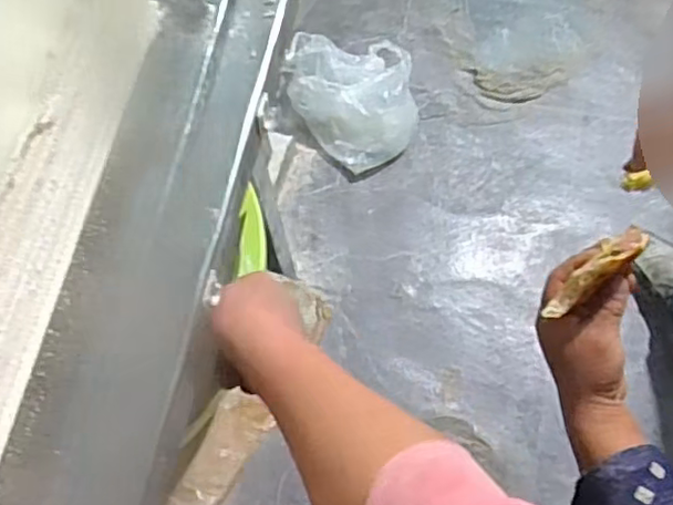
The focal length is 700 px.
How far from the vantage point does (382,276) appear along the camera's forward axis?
1308 mm

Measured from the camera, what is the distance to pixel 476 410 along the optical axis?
3.894 feet

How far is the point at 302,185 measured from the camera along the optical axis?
4.515 feet

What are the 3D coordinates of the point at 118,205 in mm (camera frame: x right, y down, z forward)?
(-136, -29, 435)

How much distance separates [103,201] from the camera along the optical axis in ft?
1.432

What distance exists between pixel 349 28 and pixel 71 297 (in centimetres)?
124.2

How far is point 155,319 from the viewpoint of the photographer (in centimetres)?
41.1

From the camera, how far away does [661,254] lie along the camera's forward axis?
125.6 centimetres

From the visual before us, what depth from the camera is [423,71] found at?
148.4cm

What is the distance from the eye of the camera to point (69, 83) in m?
0.393

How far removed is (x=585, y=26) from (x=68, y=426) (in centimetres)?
140.5

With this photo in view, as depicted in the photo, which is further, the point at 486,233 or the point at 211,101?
the point at 486,233

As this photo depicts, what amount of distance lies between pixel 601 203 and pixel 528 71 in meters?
0.310

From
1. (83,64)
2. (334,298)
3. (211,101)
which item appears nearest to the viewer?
(83,64)

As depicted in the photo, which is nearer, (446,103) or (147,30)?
(147,30)

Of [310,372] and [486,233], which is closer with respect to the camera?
[310,372]

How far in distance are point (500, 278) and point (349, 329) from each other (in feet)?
0.985

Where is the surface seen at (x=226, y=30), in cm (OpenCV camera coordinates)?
(-8.0, -16.0, 50.7)

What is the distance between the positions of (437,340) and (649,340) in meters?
0.369

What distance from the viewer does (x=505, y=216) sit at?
1.361 m

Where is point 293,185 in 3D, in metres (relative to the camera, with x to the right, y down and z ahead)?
(-0.084, -0.131, 1.376)

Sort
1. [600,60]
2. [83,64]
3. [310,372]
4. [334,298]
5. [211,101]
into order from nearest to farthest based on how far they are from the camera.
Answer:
[310,372] < [83,64] < [211,101] < [334,298] < [600,60]

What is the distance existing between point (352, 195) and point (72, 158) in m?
0.986
